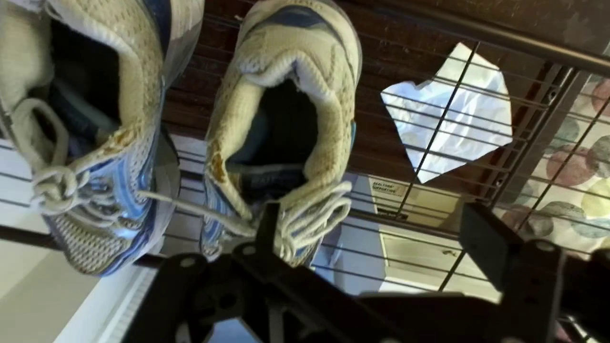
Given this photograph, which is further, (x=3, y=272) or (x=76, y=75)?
(x=3, y=272)

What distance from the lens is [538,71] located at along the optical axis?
0.570m

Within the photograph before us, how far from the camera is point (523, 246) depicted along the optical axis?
0.398 feet

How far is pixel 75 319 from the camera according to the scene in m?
1.160

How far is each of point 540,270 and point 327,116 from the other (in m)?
0.142

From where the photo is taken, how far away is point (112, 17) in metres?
0.157

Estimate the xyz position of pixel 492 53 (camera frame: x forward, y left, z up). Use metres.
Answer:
(0.559, -0.294, 0.192)

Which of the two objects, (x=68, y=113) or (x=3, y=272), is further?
(x=3, y=272)

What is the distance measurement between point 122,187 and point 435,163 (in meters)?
0.567

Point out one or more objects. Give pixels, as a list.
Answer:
- crumpled white sheet (452,119)

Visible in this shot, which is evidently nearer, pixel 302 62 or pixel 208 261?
pixel 208 261

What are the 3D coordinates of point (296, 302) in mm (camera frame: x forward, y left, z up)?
(85, 3, -31)

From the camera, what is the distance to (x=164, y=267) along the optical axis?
0.345 ft

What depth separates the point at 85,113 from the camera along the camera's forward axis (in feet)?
0.673

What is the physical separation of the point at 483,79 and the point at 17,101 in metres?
0.595

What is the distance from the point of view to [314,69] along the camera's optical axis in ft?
0.661

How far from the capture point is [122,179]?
0.225 meters

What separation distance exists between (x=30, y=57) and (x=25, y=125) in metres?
0.037
